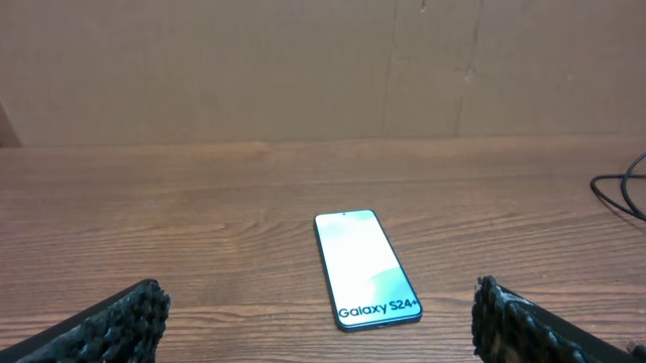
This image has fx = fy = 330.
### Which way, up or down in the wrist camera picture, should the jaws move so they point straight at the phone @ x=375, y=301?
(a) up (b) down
b

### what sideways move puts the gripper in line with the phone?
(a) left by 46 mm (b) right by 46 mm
b

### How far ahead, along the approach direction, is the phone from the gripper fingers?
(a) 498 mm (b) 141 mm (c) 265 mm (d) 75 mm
b

